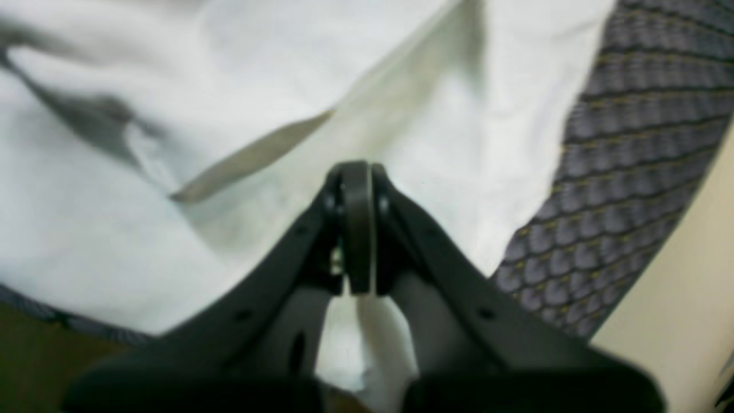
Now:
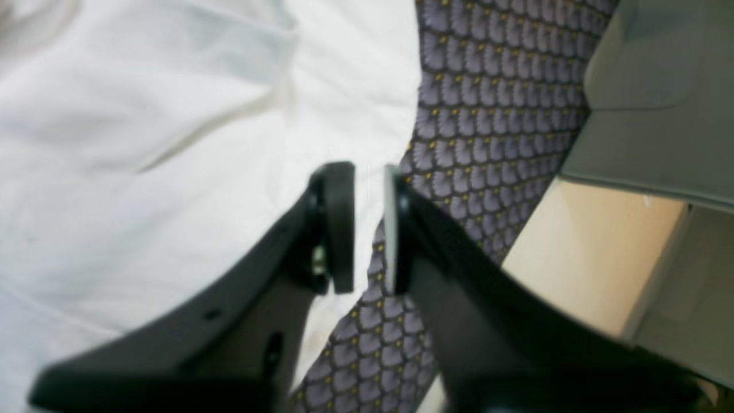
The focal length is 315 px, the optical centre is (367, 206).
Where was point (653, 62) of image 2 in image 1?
out of view
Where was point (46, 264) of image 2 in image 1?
[235, 108]
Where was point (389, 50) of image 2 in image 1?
out of view
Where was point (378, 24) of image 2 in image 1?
out of view
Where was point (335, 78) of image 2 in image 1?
out of view
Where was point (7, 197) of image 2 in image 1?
[202, 16]
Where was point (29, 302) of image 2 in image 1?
[219, 152]
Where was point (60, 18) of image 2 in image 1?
out of view
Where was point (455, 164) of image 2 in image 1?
[656, 46]
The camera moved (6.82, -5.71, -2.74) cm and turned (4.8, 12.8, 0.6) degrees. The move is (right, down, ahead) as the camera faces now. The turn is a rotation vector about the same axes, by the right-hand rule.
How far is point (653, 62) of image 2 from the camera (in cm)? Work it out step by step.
Same point in image 1: out of view, so can't triangulate
Estimated depth ≈ 39.2 cm
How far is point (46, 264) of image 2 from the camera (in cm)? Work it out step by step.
Same point in image 1: (235, 108)
Lens distortion: small
Without the rotation = (235, 108) rotated by (-4.8, -12.8, -0.6) degrees = (146, 127)
Shift in y = 127 - 264 = -137 px
Pixels from centre = 127 - 206 = -79 px
Depth = (focal length × move down - pixels from centre × move ahead) / shift = (315 × (-5.71) - (-79) × (-2.74)) / (-137) = (-1798.65 - 216.46) / (-137) = -2015.11 / (-137) = 14.7 cm
